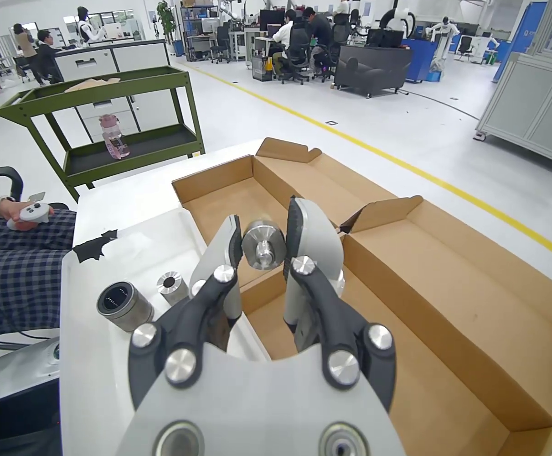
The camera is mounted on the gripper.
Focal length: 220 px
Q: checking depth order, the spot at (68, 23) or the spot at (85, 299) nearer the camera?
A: spot at (85, 299)
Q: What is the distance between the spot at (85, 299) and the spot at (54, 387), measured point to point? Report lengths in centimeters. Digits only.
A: 36.5
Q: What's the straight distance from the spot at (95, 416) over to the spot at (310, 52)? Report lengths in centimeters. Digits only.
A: 463.3
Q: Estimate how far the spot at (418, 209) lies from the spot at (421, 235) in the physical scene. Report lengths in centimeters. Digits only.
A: 7.1
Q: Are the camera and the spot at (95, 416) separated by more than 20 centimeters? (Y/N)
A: Y
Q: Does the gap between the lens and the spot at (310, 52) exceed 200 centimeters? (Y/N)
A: Y
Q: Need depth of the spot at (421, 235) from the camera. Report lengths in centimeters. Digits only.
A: 42.6
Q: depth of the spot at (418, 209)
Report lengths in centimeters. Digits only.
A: 46.6
